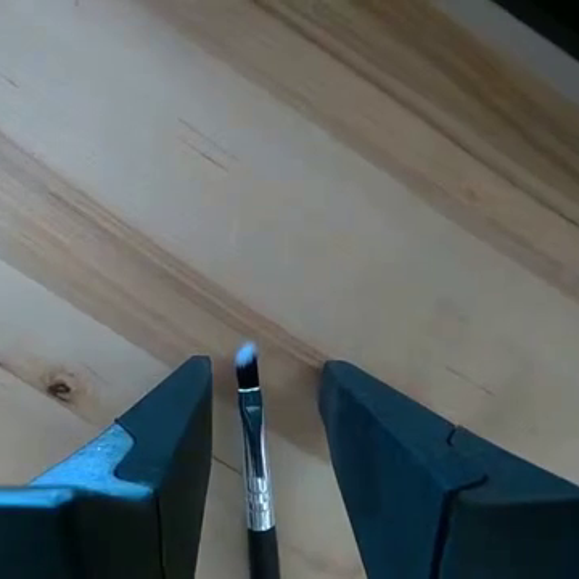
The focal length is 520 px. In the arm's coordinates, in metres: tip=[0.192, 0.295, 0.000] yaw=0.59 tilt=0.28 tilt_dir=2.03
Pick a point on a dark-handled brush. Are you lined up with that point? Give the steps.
Dark-handled brush: at (253, 459)
Spot straight below the gripper: (279, 386)
Error right in the image ≈ -0.006 m
Error up in the image ≈ -0.014 m
Image right, in the arm's axes = (cos(yaw), sin(yaw)) = (cos(0.59), sin(0.59)) = (0.831, 0.556)
Image up, in the arm's axes = (-sin(yaw), cos(yaw)) = (-0.556, 0.831)
Move = error right · image right + error up · image up = -0.006 · (0.831, 0.556) + (-0.014) · (-0.556, 0.831) = (0.003, -0.015) m
Target = tip + move = (0.192, 0.295) + (0.003, -0.015) = (0.195, 0.280) m
Distance to move = √(0.003² + (-0.015)²) = 0.015 m
Lined up (within 0.02 m)? 0.015 < 0.02, so yes
